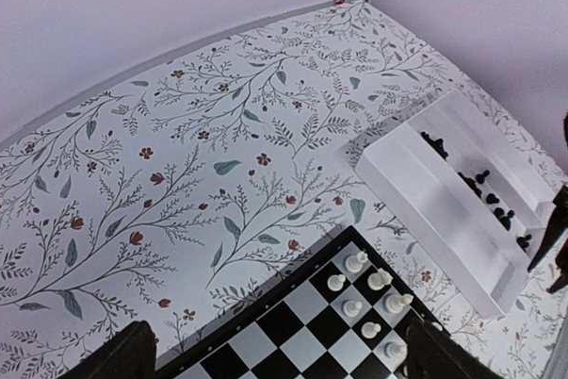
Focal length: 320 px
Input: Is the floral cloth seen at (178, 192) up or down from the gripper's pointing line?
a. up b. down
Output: b
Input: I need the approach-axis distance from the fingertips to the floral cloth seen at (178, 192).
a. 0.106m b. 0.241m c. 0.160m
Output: b
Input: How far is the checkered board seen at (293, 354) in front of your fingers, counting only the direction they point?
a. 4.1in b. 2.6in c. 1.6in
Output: a
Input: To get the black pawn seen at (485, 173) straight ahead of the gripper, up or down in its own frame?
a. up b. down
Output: b
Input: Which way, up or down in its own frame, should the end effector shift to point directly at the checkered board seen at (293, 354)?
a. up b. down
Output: b
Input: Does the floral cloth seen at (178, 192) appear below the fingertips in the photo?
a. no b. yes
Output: a
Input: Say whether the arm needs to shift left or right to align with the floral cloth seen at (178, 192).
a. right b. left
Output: b
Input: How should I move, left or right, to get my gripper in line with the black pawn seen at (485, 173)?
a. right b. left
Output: a
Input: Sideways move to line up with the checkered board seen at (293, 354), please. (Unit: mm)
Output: 12mm right.
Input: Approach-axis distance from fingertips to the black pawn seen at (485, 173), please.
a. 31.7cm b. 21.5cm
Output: a
